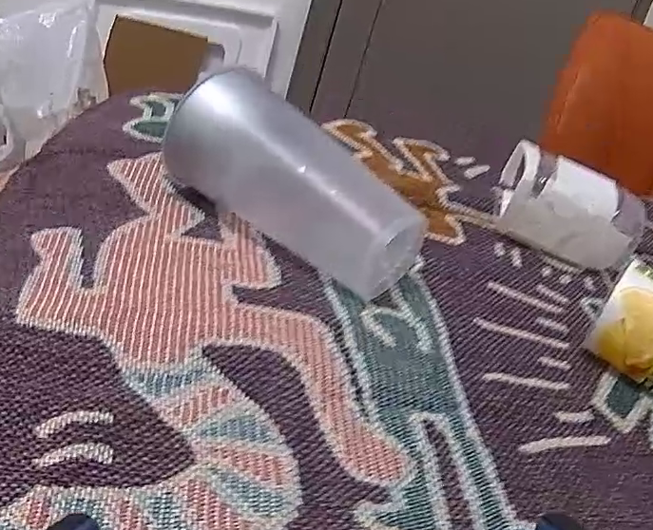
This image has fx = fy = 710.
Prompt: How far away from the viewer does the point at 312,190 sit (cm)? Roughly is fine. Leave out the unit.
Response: 38

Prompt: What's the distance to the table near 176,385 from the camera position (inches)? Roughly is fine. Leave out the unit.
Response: 12

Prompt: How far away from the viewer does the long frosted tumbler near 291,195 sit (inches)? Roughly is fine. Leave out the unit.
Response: 15

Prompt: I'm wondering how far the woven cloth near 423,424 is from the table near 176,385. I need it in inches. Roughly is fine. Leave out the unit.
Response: 5

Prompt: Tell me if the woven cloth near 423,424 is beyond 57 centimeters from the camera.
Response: no

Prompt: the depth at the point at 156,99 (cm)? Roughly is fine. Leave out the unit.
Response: 56

